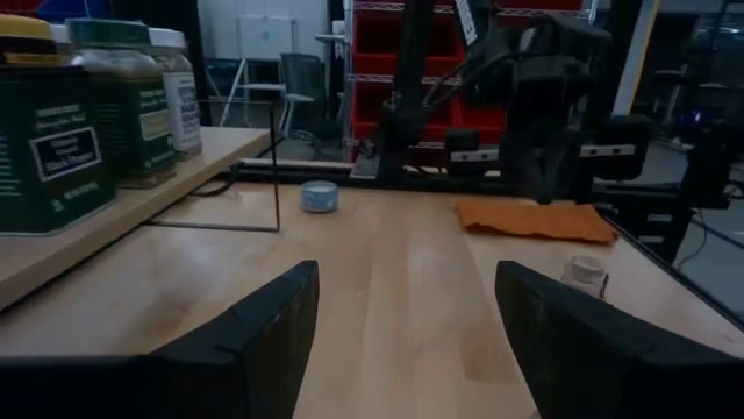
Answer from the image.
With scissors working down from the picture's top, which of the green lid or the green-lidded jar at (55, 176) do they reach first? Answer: the green lid
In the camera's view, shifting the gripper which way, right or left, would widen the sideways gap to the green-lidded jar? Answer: right
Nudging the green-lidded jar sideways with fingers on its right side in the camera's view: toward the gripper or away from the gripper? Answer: away from the gripper
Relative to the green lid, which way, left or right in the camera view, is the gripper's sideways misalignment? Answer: right
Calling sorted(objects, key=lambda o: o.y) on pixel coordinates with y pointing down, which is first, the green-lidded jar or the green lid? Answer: the green lid
